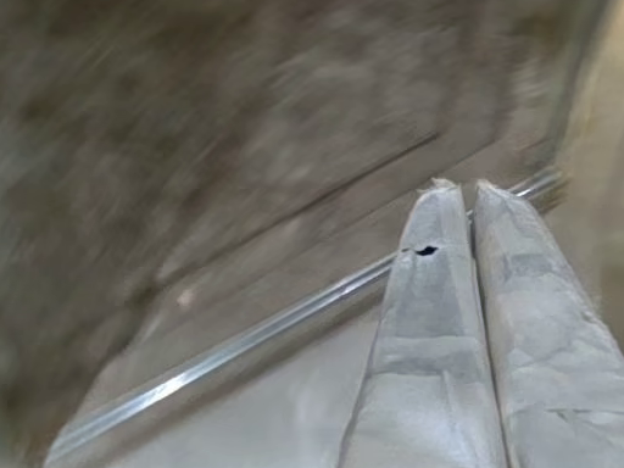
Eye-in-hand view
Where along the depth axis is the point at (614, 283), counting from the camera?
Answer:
69.3 cm.
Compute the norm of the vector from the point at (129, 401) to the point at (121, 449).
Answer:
4.0 cm.
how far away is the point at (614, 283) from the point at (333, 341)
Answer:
26.0 cm.
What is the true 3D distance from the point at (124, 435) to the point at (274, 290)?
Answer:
17.8 cm.
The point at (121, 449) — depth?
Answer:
69.4 cm.
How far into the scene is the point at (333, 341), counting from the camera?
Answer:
70.7 cm.
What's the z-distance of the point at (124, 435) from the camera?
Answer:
69.9 cm.
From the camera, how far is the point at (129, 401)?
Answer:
70.4 cm.
